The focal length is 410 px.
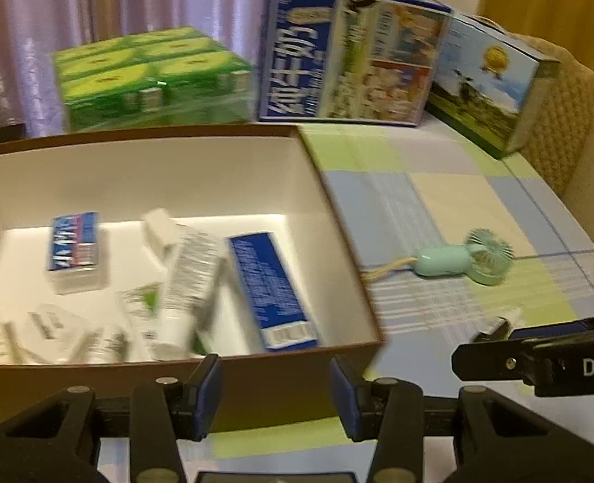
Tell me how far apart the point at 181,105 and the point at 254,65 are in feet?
0.43

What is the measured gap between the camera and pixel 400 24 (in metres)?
0.53

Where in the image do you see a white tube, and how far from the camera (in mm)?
(189, 288), 320 mm

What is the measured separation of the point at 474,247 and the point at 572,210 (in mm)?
879

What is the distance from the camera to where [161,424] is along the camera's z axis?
7.5 centimetres

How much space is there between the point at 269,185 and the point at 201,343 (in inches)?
7.77

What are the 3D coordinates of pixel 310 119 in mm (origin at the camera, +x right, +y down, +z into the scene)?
(23, -195, 630)

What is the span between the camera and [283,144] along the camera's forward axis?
1.317ft

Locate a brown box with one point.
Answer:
(341, 223)

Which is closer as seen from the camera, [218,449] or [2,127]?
[218,449]

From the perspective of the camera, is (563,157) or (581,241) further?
(563,157)

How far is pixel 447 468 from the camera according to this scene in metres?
0.28

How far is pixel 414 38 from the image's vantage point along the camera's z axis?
21.71 inches

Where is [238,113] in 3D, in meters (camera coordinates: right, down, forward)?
(-0.085, -0.193, 0.583)

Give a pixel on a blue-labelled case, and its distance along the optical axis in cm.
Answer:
(75, 250), 34.7 cm

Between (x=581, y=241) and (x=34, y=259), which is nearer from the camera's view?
(x=34, y=259)

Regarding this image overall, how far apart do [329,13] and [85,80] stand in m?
0.35

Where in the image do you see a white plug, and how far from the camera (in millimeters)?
(51, 324), 290 millimeters

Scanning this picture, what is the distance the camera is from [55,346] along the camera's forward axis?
0.28m

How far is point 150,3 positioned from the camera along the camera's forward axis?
47.75 inches

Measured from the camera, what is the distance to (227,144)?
387 millimetres

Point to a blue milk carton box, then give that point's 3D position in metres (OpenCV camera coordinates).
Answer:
[352,66], at (0.085, -0.266, 0.573)
